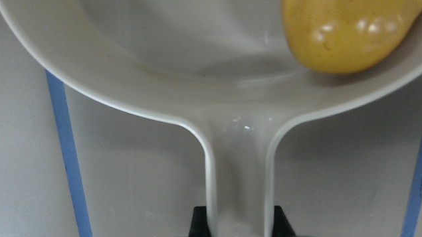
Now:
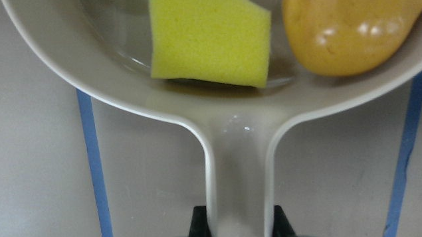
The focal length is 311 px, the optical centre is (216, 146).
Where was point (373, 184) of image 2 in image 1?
[386, 204]
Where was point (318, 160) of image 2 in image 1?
[326, 179]
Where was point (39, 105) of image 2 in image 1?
[10, 118]
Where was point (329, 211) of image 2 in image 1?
[337, 233]
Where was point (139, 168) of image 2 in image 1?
[125, 188]
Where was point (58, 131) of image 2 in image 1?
[32, 147]
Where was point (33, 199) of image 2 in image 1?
[6, 222]
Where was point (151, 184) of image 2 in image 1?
[139, 206]
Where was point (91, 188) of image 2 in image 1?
[71, 210]
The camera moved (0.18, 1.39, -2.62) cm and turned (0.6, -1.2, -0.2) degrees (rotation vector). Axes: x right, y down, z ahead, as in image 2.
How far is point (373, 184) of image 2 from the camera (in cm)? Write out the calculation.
Match in image 1: (386, 204)
Lens distortion: small
With the camera's turn undone = (386, 204) rotated by (-0.6, 1.2, 0.2) degrees = (395, 209)
Disparity in y = 209 - 184 = 25 px
Pixels from centre = 209 - 146 = 63 px
Depth = (focal length × move down - pixels from centre × move ahead) / disparity = (311 × 1.39 - 63 × (-2.62)) / 25 = (432.29 - (-165.06)) / 25 = 597.35 / 25 = 23.9 cm
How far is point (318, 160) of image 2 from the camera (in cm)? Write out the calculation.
Match in image 1: (326, 179)
Lens distortion: small
With the camera's turn undone = (326, 179) rotated by (-0.6, 1.2, 0.2) degrees = (333, 183)
Disparity in y = 183 - 160 = 23 px
Pixels from centre = 183 - 146 = 37 px
Depth = (focal length × move down - pixels from centre × move ahead) / disparity = (311 × 1.39 - 37 × (-2.62)) / 23 = (432.29 - (-96.94)) / 23 = 529.23 / 23 = 23.0 cm
